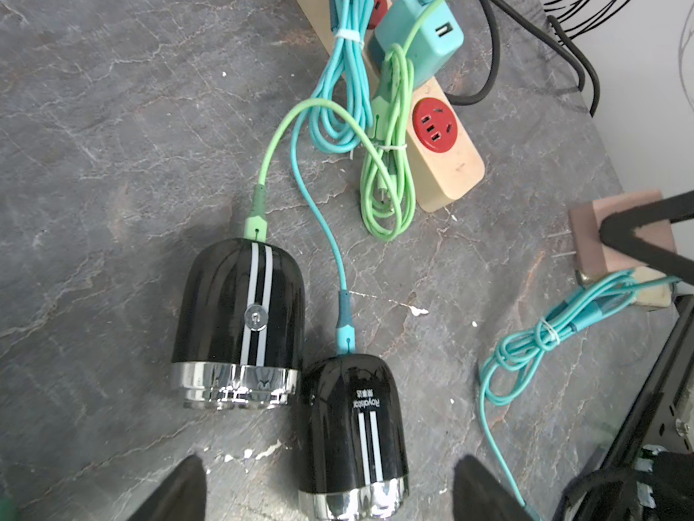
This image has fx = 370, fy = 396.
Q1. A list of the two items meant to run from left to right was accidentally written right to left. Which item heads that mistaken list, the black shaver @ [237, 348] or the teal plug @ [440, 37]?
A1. The teal plug

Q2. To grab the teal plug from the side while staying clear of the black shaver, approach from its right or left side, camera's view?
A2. Right

